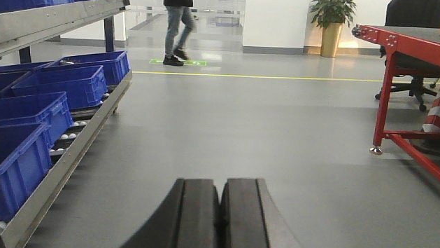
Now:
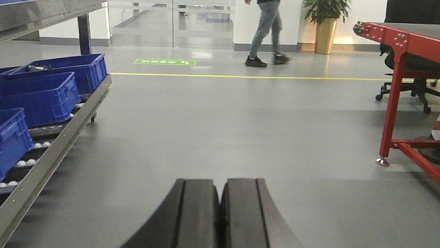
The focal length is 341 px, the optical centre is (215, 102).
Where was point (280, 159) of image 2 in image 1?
[283, 147]
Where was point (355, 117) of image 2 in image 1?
[354, 113]
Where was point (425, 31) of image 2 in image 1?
[415, 33]
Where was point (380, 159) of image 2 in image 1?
[374, 148]
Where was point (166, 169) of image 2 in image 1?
[181, 153]
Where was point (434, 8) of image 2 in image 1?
[431, 14]
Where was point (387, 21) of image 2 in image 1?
[386, 25]
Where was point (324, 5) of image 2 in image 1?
[329, 10]
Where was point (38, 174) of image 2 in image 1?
[80, 144]
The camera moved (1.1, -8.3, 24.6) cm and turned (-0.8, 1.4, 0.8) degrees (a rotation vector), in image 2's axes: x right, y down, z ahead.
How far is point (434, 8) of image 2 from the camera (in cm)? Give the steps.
In image 1: (431, 14)
Lens distortion: small
Corrected for the turn = (431, 14) rotated by (0.8, -1.4, -0.8) degrees = (419, 7)
Parallax in x = 419 - 434 = -15 px
Pixels from centre = 419 - 215 = 204 px
Depth = (focal length × move right - pixels from centre × move ahead) / parallax = (341 × 1.1 - 204 × 24.6) / (-15) = (375.1 - 5018.4) / (-15) = -4643.3 / (-15) = 309.6 cm
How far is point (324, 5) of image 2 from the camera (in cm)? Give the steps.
In image 1: (329, 10)
Lens distortion: small
Corrected for the turn = (329, 10) rotated by (0.8, -1.4, -0.8) degrees = (319, 4)
Parallax in x = 319 - 324 = -5 px, too small to triangulate
Estimated depth ≈ 483.0 cm
